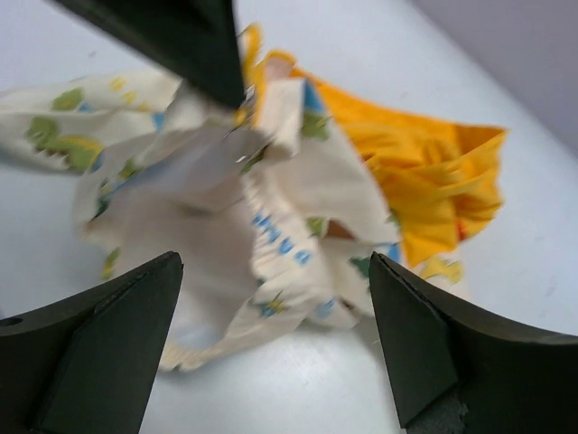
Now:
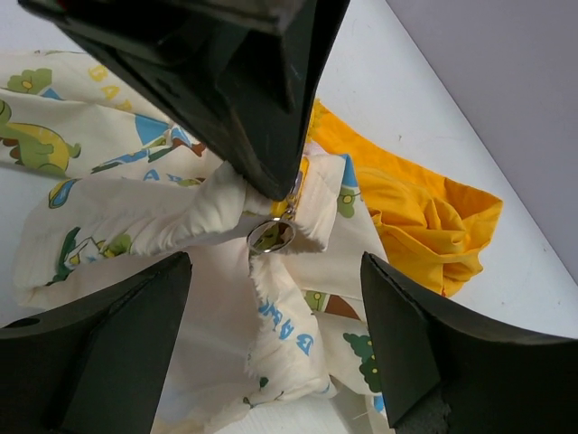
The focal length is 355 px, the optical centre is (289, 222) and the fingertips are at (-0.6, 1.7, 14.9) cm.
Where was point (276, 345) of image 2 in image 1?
[276, 256]
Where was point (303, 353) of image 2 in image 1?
[302, 264]
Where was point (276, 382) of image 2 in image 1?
[276, 285]
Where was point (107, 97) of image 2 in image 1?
[127, 102]
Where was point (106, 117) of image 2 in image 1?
[129, 120]
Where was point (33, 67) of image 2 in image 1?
[69, 89]
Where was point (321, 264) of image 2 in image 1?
[314, 190]
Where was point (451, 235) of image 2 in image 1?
[446, 165]
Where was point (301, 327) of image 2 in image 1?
[301, 245]
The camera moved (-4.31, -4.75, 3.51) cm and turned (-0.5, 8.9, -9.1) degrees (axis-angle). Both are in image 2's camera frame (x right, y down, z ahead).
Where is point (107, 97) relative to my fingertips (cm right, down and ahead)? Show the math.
Match in image 1: (127, 102)
Lens distortion: small
Without the rotation = (127, 102) rotated by (0.5, -8.9, 9.1) degrees = (78, 57)
Disparity in y = 57 - 97 = -40 px
Pixels from centre = 57 - 222 = -165 px
Depth = (focal length × move down - pixels from centre × move ahead) / disparity = (355 × (-4.75) - (-165) × 3.51) / (-40) = (-1686.25 - (-579.15)) / (-40) = -1107.1 / (-40) = 27.7 cm
Right of the camera ≈ -14.4 cm
Down from the camera ≈ -9.9 cm
From the fingertips = (right, down, depth) - fingertips = (-14.4, -9.9, 27.7) - (-0.6, 1.7, 14.9) = (-13.8, -11.6, 12.8) cm
Would the fingertips close on that exact spot? no
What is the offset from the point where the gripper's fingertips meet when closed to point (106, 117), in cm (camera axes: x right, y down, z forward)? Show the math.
Match in image 1: (129, 120)
Lens distortion: small
Without the rotation = (129, 120) rotated by (0.5, -8.9, 9.1) degrees = (78, 77)
Disparity in y = 77 - 117 = -40 px
Pixels from centre = 77 - 222 = -145 px
Depth = (focal length × move down - pixels from centre × move ahead) / disparity = (355 × (-4.75) - (-145) × 3.51) / (-40) = (-1686.25 - (-508.95)) / (-40) = -1177.3 / (-40) = 29.4 cm
Right of the camera ≈ -15.3 cm
Down from the camera ≈ -8.8 cm
From the fingertips = (right, down, depth) - fingertips = (-15.3, -8.8, 29.4) - (-0.6, 1.7, 14.9) = (-14.7, -10.5, 14.5) cm
Would the fingertips close on that exact spot? no
